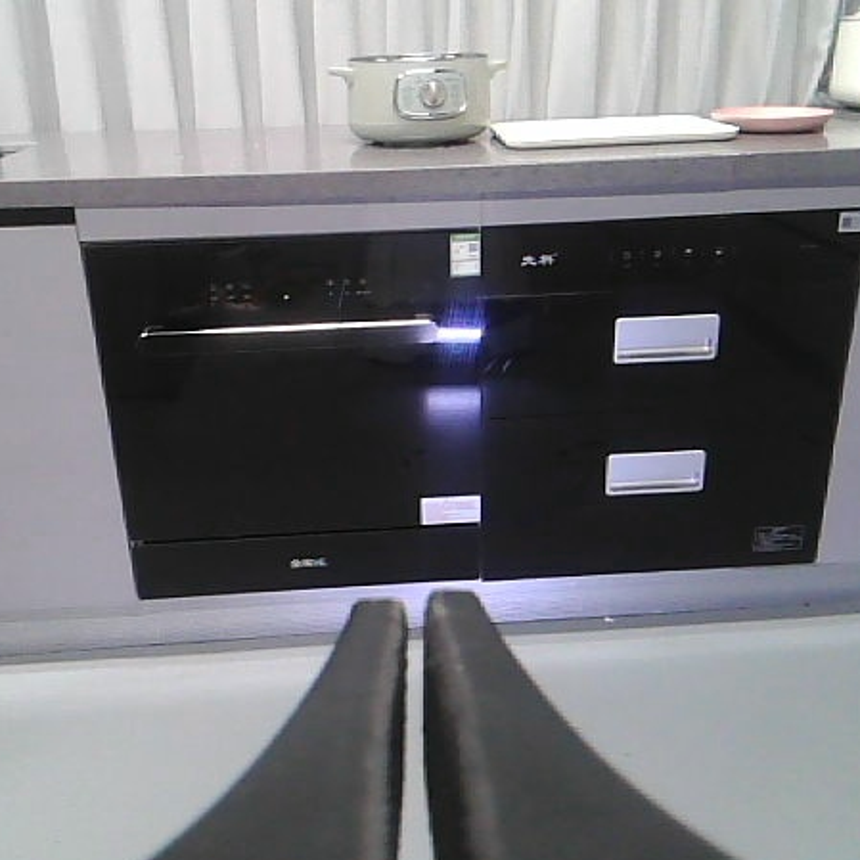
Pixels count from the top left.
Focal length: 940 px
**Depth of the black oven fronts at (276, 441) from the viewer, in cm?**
149.7 cm.

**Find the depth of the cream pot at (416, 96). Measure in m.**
1.489 m.

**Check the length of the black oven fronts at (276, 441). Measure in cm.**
115.9 cm.

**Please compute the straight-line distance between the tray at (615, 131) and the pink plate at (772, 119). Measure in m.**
0.247 m.

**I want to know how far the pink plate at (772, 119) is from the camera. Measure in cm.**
153.3 cm.

